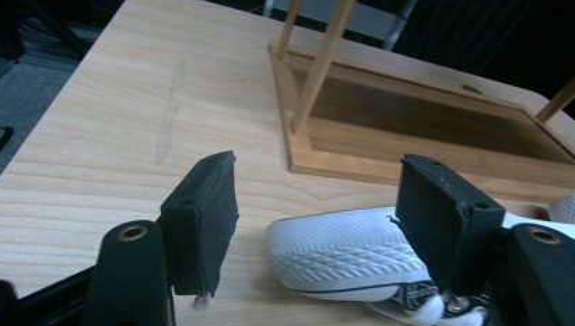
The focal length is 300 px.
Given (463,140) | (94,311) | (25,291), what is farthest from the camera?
(463,140)

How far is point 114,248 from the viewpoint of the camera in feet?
0.204

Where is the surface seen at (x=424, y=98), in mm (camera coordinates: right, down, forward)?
(195, -91, 429)

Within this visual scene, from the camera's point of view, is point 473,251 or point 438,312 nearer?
point 473,251

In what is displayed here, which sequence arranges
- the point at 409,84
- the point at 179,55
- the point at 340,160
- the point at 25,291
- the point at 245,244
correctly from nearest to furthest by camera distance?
the point at 25,291
the point at 245,244
the point at 340,160
the point at 179,55
the point at 409,84

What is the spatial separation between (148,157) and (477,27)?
6.797 ft

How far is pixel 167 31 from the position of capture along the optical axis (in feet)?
1.173

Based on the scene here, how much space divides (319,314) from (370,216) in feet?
0.228

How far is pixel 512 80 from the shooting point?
1347 mm

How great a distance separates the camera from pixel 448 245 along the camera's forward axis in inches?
2.96

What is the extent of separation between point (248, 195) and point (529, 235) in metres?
0.173

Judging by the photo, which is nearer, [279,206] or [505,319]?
[505,319]

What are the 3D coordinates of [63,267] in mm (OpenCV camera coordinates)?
(-110, 52, 149)

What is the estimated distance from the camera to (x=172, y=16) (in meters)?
0.393

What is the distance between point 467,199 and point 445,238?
12 millimetres

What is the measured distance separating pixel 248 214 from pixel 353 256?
0.091 metres

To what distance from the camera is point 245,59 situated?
0.364 metres

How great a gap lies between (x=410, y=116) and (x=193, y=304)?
1.058ft

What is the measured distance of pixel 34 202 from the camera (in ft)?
0.550

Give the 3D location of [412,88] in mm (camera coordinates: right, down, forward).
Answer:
(181, -108, 441)

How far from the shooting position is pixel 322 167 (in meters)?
0.249

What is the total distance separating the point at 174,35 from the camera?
0.355m
